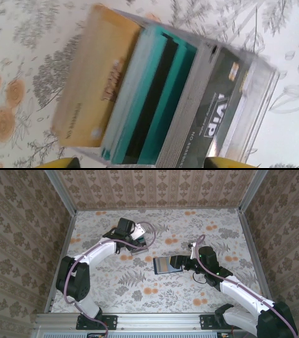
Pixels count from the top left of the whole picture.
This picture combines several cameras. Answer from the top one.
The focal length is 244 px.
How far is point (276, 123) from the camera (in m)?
0.177
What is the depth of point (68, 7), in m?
0.266
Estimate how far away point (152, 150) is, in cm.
16.7
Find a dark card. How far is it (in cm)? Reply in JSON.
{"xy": [215, 117], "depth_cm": 16.0}
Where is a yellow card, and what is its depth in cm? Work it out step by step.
Position in the image: (91, 86)
Endpoints: (69, 146), (118, 14)
Size in the image = sqrt((118 - 69)^2 + (146 - 14)^2) = 141 px
Real size ≈ 9.3 cm
Depth = focal length * real size / size in the image = 244 * 9.3 / 141 = 16.1 cm
